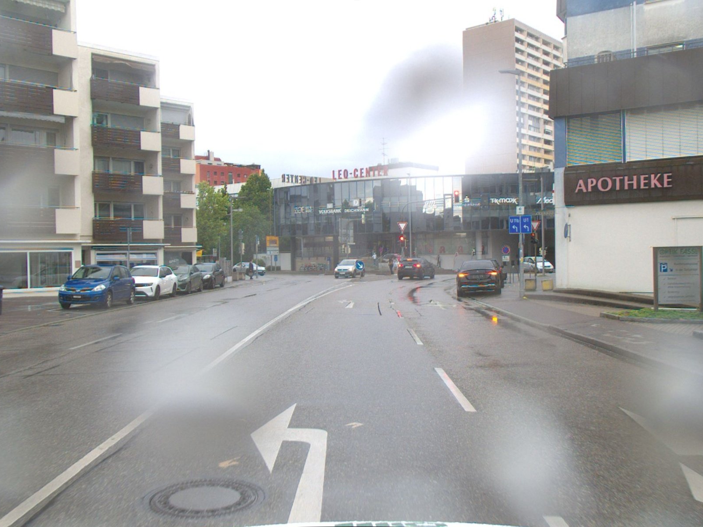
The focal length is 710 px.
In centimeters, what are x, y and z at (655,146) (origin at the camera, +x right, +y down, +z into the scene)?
(1224, -451, 2847)

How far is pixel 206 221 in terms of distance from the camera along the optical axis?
70.9 metres

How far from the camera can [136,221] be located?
159 ft

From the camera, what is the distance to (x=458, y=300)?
2705 centimetres

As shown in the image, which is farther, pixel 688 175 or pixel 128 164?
pixel 128 164

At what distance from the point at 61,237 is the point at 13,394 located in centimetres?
2838

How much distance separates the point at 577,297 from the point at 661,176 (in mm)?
6350

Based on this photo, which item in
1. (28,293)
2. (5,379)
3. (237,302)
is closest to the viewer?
(5,379)

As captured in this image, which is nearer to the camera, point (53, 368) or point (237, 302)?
point (53, 368)

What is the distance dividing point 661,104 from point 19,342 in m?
24.8

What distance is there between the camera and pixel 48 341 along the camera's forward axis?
14.9 metres

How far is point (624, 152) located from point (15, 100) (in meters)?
28.5

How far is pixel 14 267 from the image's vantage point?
39.6 meters

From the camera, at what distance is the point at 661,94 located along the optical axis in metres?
28.0

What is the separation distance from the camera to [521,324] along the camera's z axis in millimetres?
17362

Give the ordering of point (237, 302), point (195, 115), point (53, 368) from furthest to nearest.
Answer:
1. point (195, 115)
2. point (237, 302)
3. point (53, 368)

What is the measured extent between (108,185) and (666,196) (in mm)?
32312

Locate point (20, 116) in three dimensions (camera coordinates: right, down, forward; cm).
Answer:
(-1549, -658, 3322)

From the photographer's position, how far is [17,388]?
353 inches

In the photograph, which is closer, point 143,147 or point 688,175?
point 688,175

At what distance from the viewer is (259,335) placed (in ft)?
46.0

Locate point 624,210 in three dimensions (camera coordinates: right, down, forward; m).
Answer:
(11.22, -2.08, 29.13)

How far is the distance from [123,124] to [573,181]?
3068 cm
